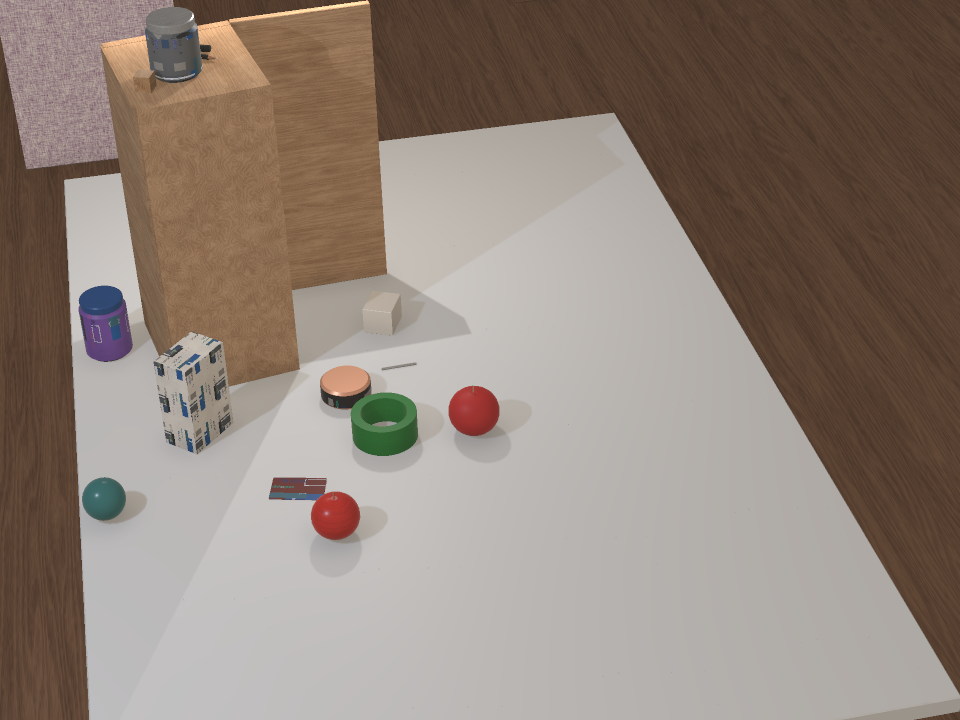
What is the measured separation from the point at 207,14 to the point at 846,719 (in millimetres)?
4031

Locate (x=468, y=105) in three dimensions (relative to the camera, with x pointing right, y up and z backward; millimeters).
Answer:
(-34, 749, -5258)

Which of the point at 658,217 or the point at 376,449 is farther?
the point at 658,217

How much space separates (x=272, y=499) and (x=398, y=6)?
10.969 ft

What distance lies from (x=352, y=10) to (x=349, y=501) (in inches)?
33.74

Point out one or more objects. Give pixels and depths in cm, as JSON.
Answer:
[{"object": "can", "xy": [344, 386], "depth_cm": 297.0}, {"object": "jar", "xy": [173, 44], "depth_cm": 272.8}]

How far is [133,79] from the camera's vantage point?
2.74 m

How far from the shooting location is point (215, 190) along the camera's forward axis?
282.2 centimetres

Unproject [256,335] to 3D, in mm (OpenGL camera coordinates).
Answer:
(-375, 41, -3001)

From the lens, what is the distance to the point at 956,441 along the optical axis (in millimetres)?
3911

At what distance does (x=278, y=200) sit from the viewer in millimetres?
2875

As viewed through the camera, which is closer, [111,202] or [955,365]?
[111,202]

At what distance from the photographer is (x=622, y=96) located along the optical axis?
5.28 metres

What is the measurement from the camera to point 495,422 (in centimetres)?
288.8

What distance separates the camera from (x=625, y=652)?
2.50 meters

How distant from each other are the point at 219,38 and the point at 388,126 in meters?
2.27

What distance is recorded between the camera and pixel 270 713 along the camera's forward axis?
242.1cm
